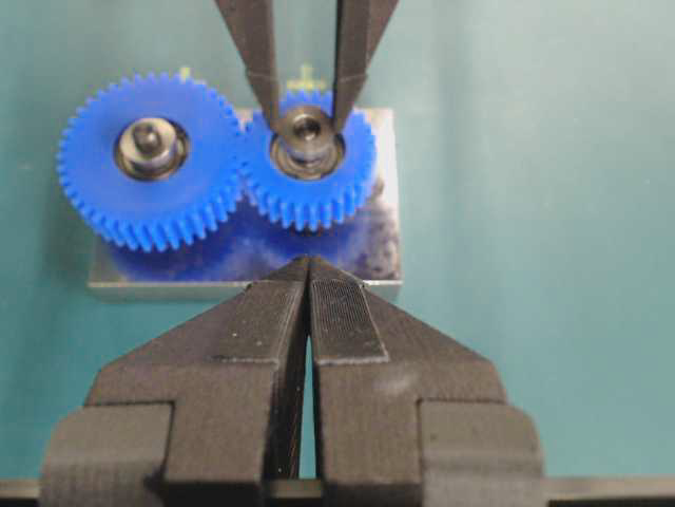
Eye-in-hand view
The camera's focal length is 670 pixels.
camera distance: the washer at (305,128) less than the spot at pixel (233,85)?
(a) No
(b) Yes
b
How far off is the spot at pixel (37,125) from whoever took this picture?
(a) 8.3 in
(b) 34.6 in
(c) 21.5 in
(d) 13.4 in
d
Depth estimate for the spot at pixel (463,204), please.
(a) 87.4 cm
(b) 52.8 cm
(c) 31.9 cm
c
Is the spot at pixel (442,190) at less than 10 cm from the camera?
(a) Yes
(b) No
b
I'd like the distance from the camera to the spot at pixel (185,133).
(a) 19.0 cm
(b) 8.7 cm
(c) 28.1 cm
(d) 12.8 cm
c
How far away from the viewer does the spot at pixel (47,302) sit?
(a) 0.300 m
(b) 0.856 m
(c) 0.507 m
a
